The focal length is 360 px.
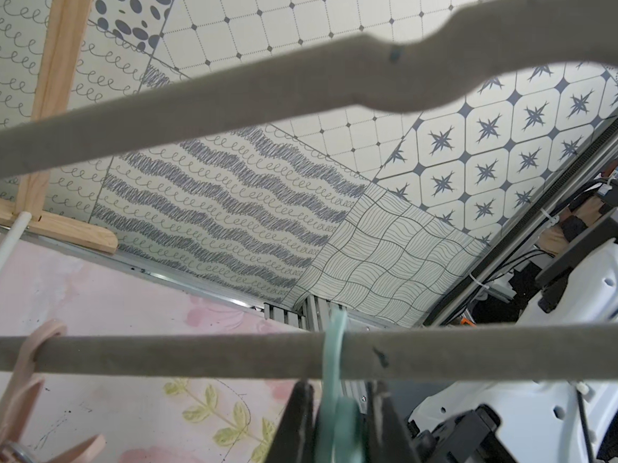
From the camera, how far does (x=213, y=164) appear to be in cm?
53.9

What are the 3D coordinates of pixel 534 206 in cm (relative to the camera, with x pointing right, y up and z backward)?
(43.7, 4.6, -65.3)

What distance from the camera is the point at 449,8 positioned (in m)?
0.436

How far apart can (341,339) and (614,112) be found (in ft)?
2.400

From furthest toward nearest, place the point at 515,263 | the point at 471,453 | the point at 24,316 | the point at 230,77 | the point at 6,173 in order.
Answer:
the point at 515,263 → the point at 24,316 → the point at 471,453 → the point at 6,173 → the point at 230,77

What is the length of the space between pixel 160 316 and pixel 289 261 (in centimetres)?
23.3

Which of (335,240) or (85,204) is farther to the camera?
(335,240)

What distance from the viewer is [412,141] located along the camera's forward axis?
0.549 metres

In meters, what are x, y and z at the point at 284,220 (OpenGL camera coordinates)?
(-0.039, 0.020, -0.613)

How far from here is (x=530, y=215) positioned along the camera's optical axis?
657mm

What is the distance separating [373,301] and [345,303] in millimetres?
60

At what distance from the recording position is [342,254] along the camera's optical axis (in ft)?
2.214

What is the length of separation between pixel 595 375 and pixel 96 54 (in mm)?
537

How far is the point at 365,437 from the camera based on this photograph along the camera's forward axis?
0.074 m

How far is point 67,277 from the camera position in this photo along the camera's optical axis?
1.593 feet

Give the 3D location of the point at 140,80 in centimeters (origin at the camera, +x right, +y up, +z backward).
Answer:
(-21.3, 18.2, -46.2)

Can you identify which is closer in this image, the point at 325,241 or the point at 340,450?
the point at 340,450

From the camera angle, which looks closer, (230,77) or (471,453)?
(230,77)

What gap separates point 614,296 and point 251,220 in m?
0.482

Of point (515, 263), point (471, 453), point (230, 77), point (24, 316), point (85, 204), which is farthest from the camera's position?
point (515, 263)

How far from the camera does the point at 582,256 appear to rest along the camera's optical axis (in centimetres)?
29.1

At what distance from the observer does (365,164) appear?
1.853ft

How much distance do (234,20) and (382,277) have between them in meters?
0.503
